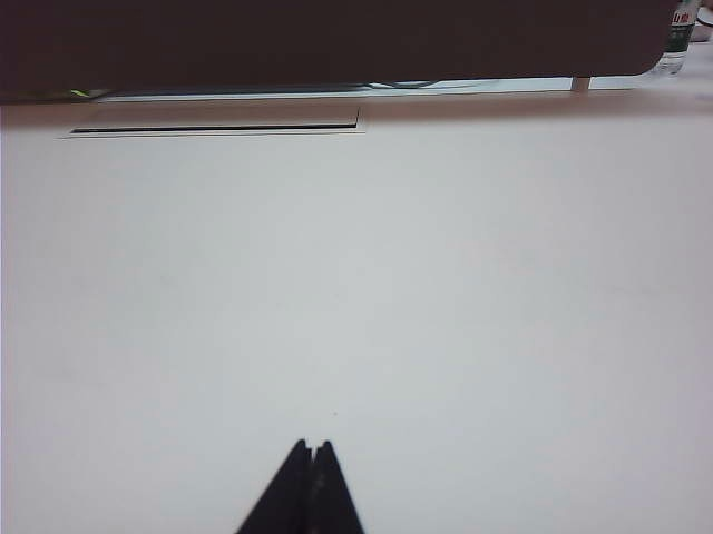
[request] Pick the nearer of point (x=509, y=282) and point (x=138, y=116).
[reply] point (x=509, y=282)
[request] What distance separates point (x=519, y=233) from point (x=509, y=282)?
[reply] 2.7 inches
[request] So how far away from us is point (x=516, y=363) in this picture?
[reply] 11.5 inches
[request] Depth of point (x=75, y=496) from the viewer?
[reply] 9.2 inches
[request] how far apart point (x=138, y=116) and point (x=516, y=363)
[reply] 24.4 inches
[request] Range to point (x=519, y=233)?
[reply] 16.1 inches
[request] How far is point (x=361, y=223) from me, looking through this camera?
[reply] 17.0 inches
